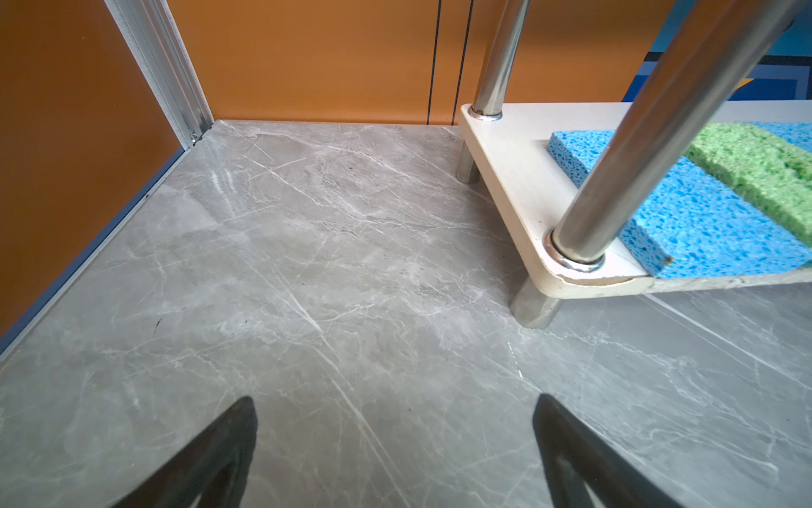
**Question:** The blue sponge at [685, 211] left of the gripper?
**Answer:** No.

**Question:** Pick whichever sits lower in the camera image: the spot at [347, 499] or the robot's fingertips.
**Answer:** In the camera image, the spot at [347, 499] appears lower than the robot's fingertips.

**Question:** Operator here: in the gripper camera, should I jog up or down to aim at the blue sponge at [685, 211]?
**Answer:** Up, in the image.

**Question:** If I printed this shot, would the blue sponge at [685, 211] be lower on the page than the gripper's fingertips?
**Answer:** No.

